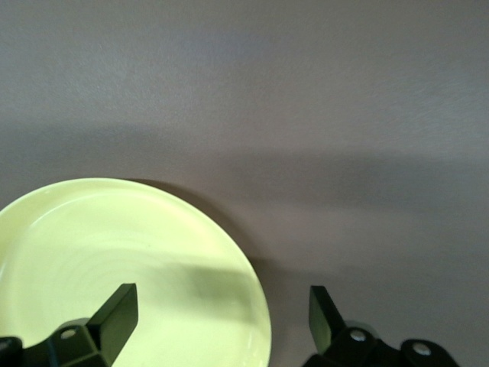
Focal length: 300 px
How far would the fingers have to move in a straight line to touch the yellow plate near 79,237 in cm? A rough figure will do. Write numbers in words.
nine centimetres
